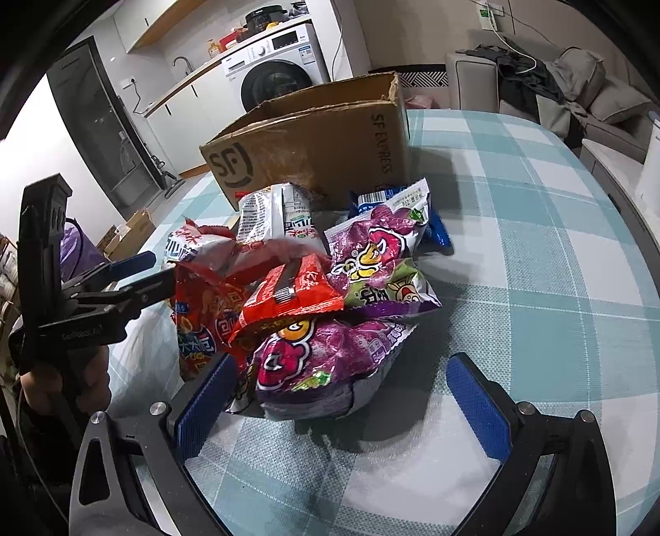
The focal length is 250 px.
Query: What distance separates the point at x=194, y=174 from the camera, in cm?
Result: 193.0 centimetres
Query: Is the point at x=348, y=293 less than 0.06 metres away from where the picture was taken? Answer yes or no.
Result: no
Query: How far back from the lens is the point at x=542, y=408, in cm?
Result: 9.6 centimetres
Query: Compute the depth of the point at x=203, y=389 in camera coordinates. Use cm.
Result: 7.4 centimetres
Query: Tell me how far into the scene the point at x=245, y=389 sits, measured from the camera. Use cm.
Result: 10.8 centimetres
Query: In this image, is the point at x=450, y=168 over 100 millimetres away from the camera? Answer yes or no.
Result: yes
